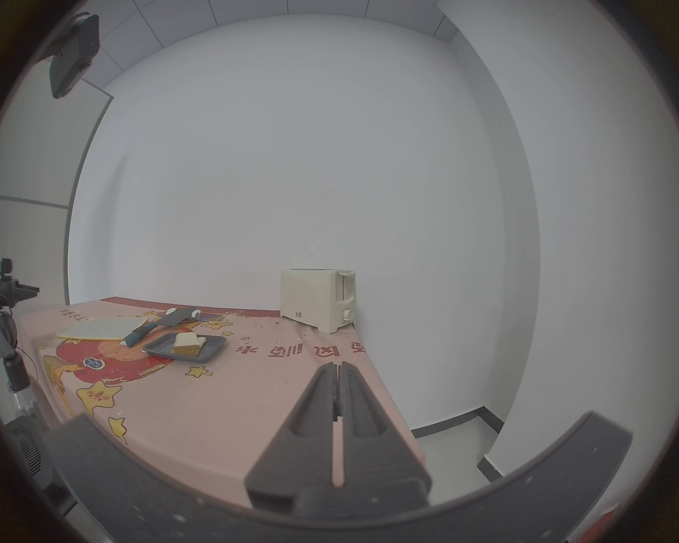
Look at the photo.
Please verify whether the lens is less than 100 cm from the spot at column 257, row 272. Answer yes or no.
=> Yes.
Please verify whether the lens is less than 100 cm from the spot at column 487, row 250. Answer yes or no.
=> Yes.
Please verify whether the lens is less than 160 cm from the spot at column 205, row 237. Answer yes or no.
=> Yes.
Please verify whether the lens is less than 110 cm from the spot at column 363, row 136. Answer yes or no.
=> Yes.
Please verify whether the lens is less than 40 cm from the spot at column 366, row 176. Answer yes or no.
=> No.
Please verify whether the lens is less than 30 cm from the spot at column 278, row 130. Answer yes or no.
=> No.
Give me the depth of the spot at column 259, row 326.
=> 52.1 cm.
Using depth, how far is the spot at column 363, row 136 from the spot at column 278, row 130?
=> 37.7 cm.
